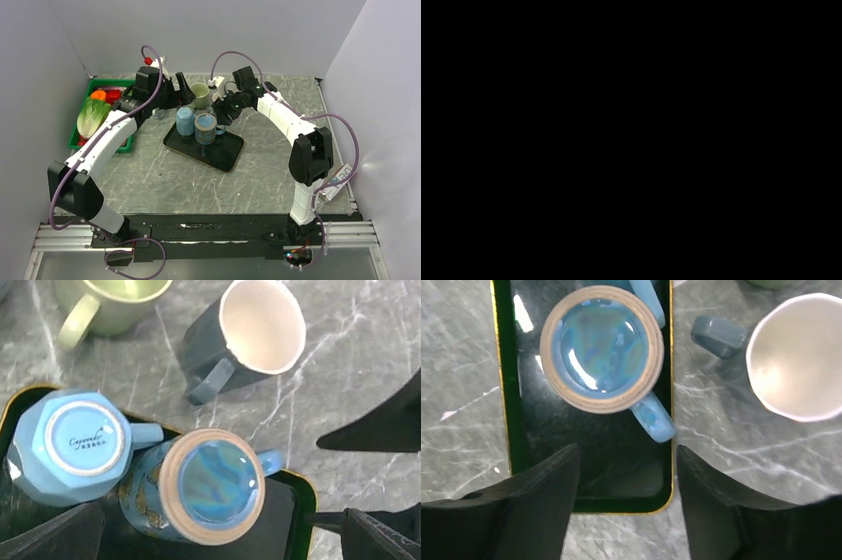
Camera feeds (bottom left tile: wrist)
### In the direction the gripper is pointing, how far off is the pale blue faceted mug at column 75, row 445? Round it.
To be level with the pale blue faceted mug at column 75, row 445, the gripper must still advance 9 centimeters.

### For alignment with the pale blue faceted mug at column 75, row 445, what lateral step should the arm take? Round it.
Laterally, the pale blue faceted mug at column 75, row 445 lies away from the gripper tips by 9 centimeters left.

